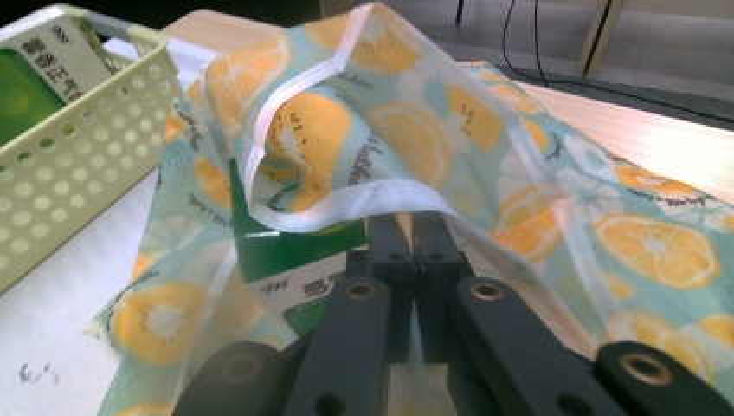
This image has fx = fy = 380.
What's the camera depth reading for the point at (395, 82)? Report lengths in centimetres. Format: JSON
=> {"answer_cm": 16.1}
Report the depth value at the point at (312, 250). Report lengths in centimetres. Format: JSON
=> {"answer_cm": 15.3}
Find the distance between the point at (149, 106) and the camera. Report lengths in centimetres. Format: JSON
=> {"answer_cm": 29.7}
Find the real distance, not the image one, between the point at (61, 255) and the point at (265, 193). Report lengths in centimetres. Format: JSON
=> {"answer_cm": 22.9}
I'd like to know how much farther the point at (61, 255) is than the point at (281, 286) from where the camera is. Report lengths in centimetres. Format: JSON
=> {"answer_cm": 11.9}
